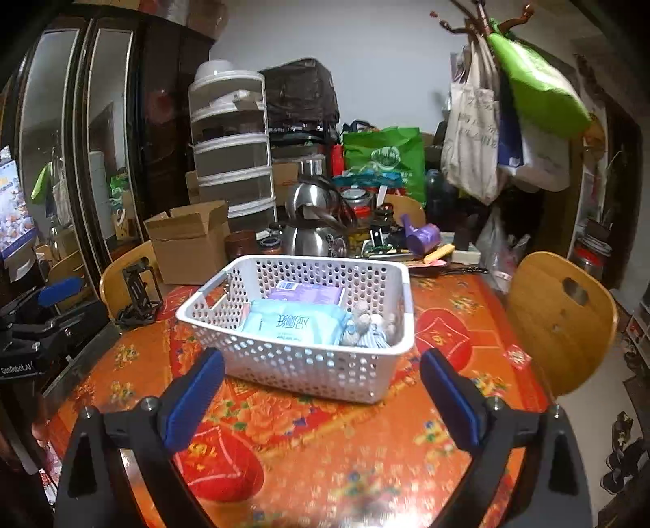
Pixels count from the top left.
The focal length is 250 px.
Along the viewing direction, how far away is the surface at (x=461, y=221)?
989 mm
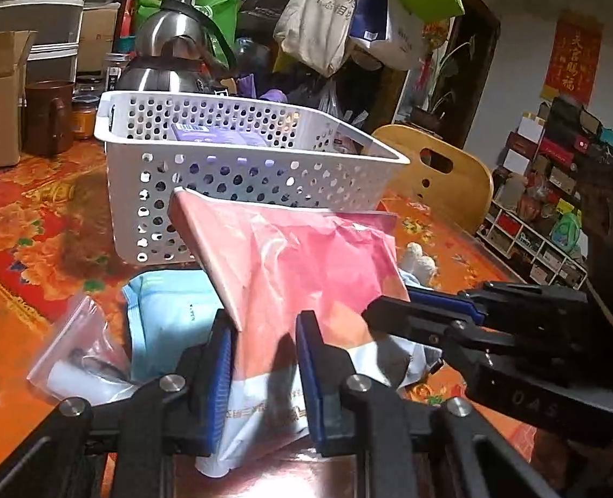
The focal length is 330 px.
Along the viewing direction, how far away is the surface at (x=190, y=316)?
201 mm
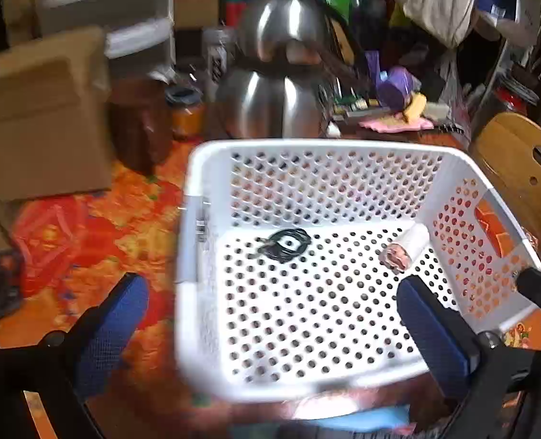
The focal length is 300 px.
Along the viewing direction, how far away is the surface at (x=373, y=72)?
516 mm
